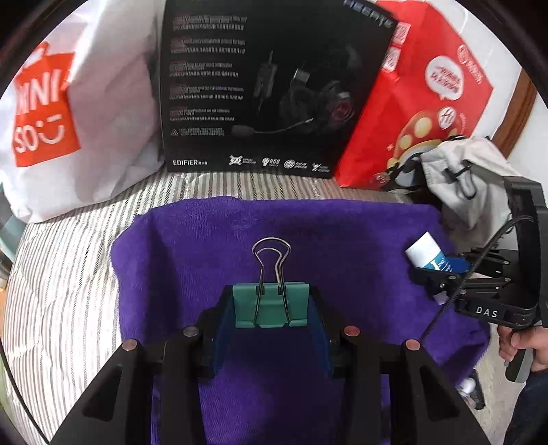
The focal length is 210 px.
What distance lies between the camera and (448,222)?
0.23 metres

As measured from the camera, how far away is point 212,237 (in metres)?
0.16

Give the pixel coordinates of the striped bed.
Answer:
(62, 274)

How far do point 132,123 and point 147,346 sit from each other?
0.599 feet

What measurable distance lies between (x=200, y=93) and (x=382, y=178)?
0.787 ft

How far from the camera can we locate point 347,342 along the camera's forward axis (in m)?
0.07

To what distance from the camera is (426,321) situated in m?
0.17

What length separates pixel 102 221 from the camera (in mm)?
168

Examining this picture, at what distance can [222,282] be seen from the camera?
0.15m

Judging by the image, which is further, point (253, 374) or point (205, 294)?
point (205, 294)

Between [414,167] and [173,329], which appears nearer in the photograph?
[173,329]

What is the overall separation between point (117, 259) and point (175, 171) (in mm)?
134

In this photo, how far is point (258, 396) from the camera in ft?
0.37

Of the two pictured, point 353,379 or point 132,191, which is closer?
point 353,379

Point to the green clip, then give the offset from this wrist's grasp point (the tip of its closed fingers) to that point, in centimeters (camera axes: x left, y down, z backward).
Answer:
(271, 303), offset (0.0, 0.2, 1.9)

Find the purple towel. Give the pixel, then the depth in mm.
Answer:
(343, 240), 201 mm

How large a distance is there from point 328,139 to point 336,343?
21.7 centimetres

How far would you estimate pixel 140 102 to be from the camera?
0.13m

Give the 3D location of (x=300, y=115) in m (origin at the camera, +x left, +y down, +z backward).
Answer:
(-0.030, -0.125, -0.189)

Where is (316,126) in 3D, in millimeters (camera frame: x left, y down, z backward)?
(-49, -120, -201)
